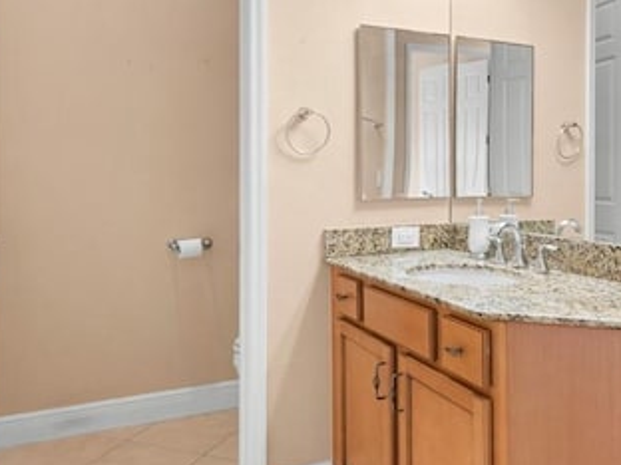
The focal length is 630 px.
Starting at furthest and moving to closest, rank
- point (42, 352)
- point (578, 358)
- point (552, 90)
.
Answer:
point (42, 352), point (552, 90), point (578, 358)

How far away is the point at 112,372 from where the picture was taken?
3.03 meters

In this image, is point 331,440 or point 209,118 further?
point 209,118

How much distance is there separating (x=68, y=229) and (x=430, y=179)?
1.59 meters

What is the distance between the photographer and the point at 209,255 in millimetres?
3151

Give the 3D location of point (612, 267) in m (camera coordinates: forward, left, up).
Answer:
(1.74, -0.87, -0.10)

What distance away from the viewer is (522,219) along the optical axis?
2142 millimetres

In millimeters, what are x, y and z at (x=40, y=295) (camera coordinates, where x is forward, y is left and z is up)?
(2892, 1126, -254)

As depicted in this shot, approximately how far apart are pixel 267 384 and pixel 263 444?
0.63ft

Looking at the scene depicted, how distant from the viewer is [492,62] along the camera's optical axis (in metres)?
2.25

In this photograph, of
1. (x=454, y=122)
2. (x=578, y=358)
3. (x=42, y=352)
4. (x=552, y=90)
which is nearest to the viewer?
(x=578, y=358)

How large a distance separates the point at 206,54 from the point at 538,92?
65.1 inches

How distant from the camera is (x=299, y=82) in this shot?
2.17 meters

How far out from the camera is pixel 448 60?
237 centimetres

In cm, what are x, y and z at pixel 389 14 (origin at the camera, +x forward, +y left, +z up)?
(227, -29, 81)

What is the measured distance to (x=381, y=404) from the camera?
1.87m

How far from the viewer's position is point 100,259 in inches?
117

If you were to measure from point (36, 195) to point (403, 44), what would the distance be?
66.0 inches

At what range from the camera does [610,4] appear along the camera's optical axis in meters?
1.72

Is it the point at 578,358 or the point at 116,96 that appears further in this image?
the point at 116,96

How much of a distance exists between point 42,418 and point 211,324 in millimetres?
782

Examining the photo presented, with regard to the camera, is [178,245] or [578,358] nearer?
[578,358]

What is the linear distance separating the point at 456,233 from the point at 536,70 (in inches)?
26.6
